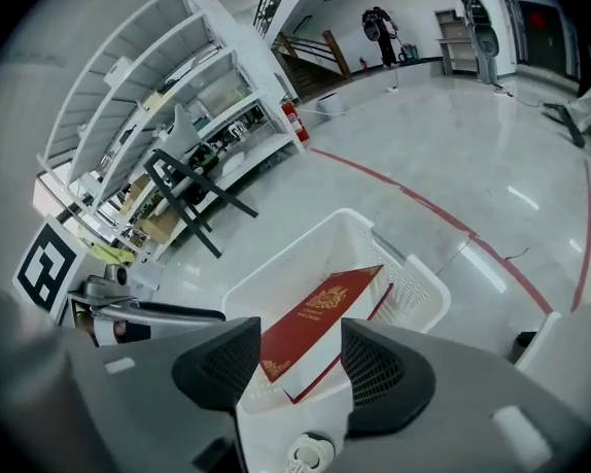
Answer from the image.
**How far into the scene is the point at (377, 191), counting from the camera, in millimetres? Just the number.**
576

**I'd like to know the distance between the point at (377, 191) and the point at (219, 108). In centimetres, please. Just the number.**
121.9

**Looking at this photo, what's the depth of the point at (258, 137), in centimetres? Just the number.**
159.1

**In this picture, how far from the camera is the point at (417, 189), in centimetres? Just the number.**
47.8

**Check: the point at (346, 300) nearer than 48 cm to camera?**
Yes.

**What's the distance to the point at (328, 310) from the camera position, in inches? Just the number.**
9.4

